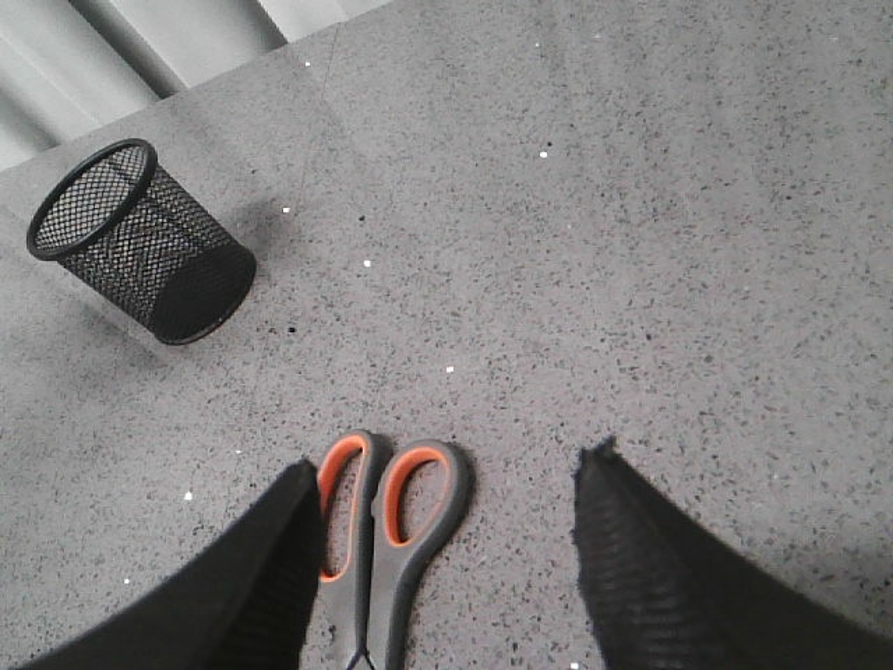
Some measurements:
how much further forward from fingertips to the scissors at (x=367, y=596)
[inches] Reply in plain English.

In the gripper's forward direction, the gap from the tips to the scissors at (x=367, y=596) measures 4.7 in.

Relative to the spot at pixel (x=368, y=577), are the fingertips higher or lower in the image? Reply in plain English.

The fingertips are higher in the image.

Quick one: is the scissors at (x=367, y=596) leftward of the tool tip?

yes

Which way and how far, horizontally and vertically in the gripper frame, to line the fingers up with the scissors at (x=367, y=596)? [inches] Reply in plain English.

The in-plane displacement from the gripper axis to the scissors at (x=367, y=596) amounts to 1.3 in left and 5.1 in down.

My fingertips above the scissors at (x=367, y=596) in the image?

Yes.

